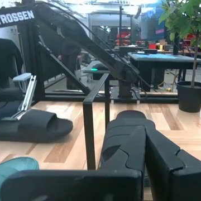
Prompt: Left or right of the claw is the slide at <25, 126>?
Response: Left.

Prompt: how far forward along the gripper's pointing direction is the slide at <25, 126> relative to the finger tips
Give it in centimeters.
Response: I'd say 30.9 centimeters.

